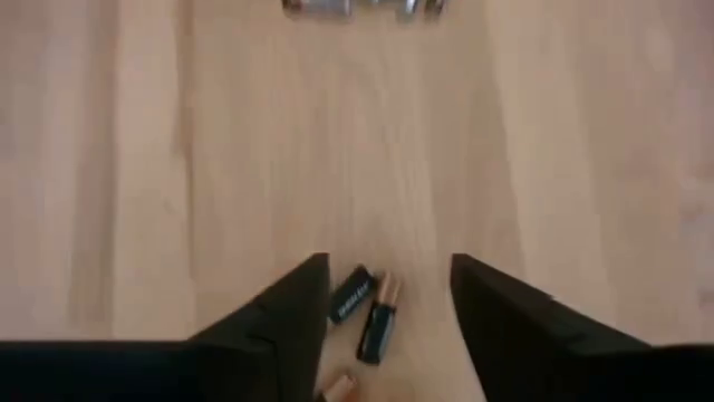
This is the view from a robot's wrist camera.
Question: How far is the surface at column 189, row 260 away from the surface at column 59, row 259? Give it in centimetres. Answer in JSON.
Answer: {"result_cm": 7.5}

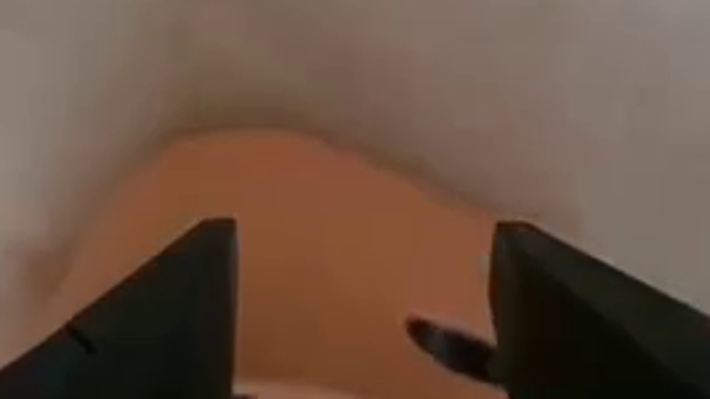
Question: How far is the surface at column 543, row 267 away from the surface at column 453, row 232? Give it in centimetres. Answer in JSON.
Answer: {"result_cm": 9.0}

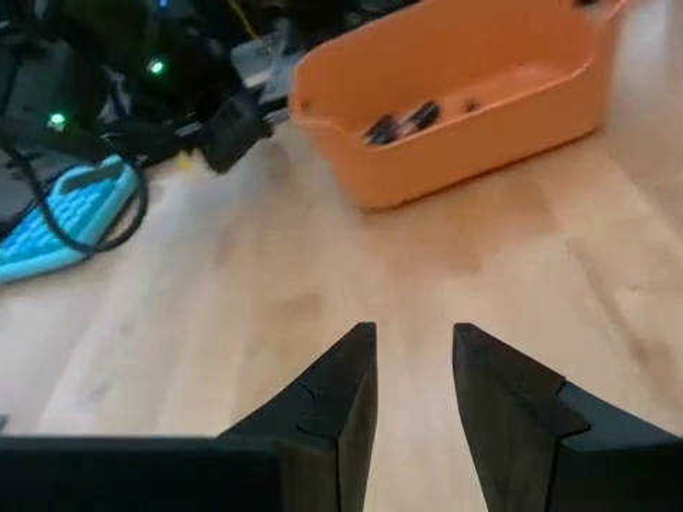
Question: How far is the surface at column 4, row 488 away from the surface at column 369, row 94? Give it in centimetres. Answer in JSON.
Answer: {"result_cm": 37.8}

